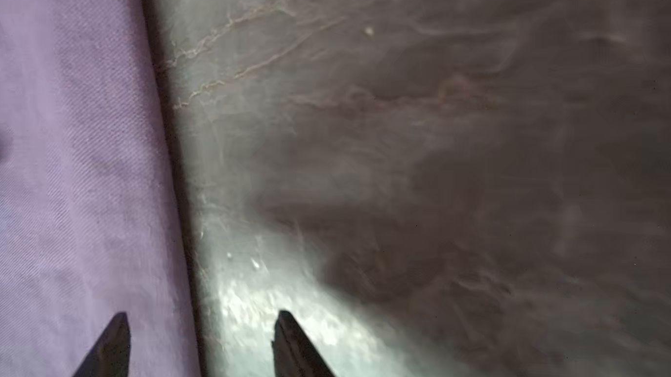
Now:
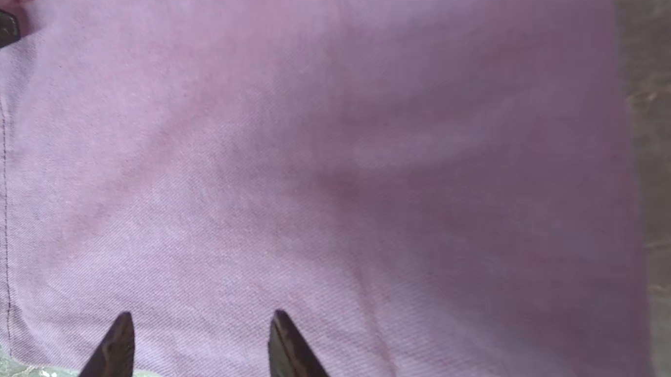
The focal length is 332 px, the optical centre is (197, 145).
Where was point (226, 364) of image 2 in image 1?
out of view
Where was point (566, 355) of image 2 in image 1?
out of view
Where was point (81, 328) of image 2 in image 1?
out of view
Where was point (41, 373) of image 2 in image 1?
out of view
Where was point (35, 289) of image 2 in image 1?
out of view
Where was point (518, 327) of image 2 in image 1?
out of view
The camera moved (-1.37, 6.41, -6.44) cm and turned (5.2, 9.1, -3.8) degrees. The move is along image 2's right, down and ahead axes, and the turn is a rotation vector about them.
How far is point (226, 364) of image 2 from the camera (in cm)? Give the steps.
Same point in image 1: out of view, so can't triangulate
Depth ≈ 17.8 cm
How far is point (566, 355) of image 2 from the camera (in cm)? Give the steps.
Same point in image 1: out of view, so can't triangulate
Depth ≈ 12.2 cm
